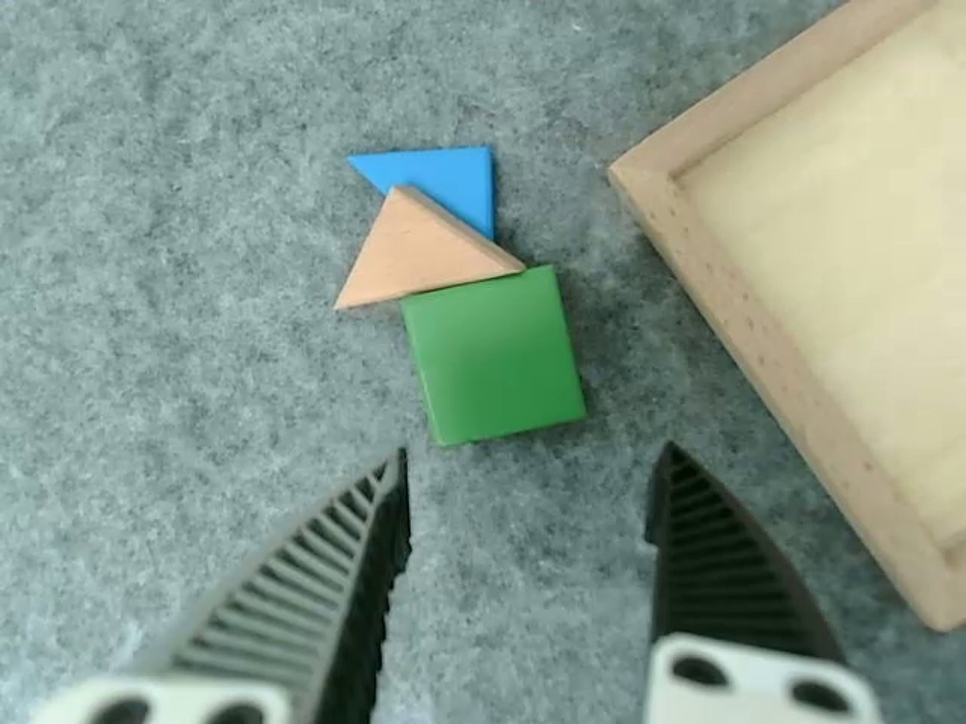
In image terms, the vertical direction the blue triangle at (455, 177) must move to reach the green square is down.
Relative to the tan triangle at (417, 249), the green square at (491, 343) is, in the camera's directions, 1.5 cm to the right, 1.9 cm down and 0.0 cm back.
